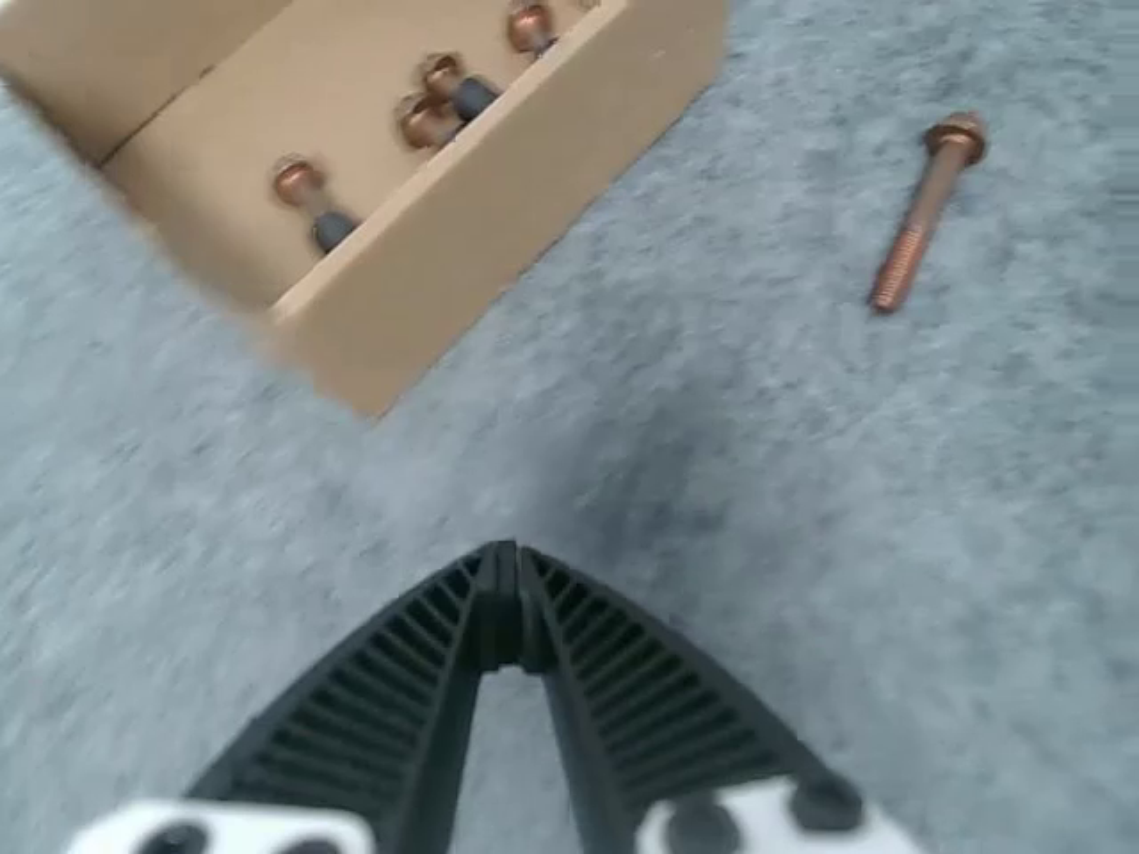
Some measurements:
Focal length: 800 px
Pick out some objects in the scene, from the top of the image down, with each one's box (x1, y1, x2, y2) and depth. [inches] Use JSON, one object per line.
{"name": "brown cardboard box", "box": [0, 0, 726, 413], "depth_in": 13.2}
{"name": "copper bolt", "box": [418, 53, 466, 101], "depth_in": 11.9}
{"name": "copper bolt", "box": [395, 94, 463, 148], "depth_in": 11.7}
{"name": "copper bolt", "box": [870, 112, 986, 313], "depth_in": 10.5}
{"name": "copper bolt", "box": [272, 155, 331, 217], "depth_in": 11.5}

